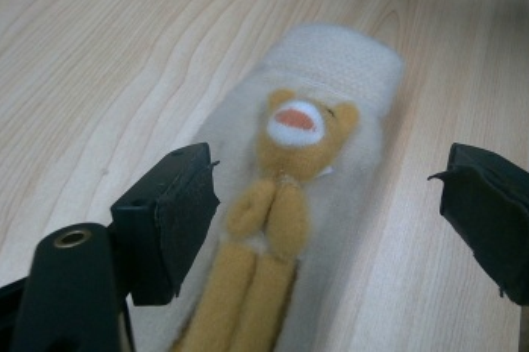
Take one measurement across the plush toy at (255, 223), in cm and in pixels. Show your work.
Real size ≈ 3.5 cm
Opposite edges: (227, 213), (307, 242)
Apparent size = √((307 − 227)² + (242 − 213)²) = 85 px
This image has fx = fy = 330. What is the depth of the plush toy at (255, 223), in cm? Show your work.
Distance = focal length × real size / apparent size = 330 × 3.5 / 85 = 13.6 cm
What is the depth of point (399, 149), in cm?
20.7
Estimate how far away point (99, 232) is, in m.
0.07
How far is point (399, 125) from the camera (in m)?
0.21
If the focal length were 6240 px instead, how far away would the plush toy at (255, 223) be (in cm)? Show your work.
Distance = focal length × real size / apparent size = 6240 × 3.5 / 85 = 256.9 cm
